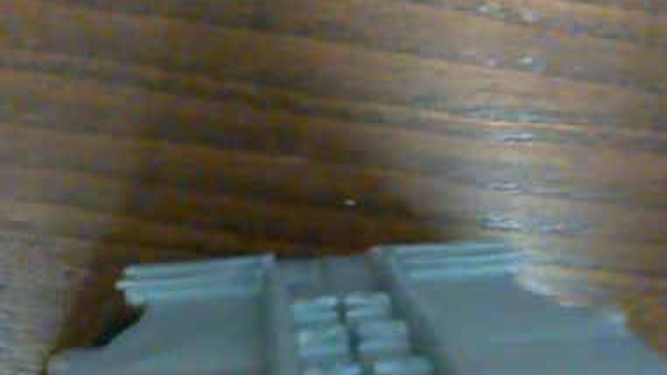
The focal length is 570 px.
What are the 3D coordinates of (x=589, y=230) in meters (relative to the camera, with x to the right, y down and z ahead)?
(0.046, 0.008, 0.105)

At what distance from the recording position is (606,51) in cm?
9.8

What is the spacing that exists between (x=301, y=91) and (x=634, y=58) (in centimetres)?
5.7

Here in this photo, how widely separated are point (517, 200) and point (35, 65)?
0.082 m

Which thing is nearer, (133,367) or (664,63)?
(133,367)

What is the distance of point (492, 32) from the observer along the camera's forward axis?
0.310 feet

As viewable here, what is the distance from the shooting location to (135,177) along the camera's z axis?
90 mm

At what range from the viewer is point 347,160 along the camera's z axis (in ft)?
0.312

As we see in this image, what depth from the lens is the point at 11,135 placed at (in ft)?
0.281

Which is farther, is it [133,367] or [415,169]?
[415,169]

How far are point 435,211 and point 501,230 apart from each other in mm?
13

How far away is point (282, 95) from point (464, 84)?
0.030 meters

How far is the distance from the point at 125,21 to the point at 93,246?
0.036 m

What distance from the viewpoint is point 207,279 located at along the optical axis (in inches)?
2.87

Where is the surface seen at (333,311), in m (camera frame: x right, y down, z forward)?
(0.000, 0.015, 0.068)

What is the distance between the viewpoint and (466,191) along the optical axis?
100 mm

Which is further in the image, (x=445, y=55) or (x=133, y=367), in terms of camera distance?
(x=445, y=55)

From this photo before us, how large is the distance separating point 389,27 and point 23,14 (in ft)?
0.181

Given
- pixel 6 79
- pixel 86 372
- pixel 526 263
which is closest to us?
pixel 86 372

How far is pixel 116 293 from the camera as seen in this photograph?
0.306 feet

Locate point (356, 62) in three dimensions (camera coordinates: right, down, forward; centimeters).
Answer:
(0.3, -2.0, 9.2)

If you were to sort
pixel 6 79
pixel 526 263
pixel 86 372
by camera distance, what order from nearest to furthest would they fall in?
pixel 86 372 → pixel 6 79 → pixel 526 263

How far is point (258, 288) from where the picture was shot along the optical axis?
2.88 inches
